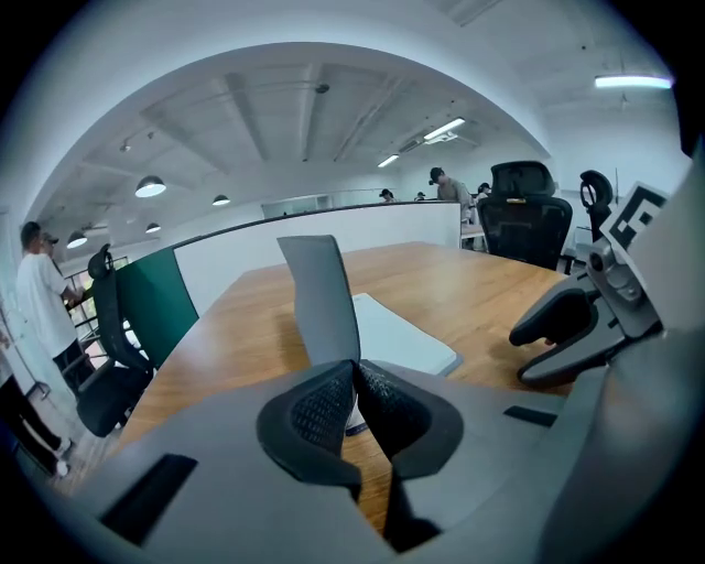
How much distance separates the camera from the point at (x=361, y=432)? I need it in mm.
108 mm
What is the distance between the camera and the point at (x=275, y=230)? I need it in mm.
752 mm
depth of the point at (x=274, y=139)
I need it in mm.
3620 mm
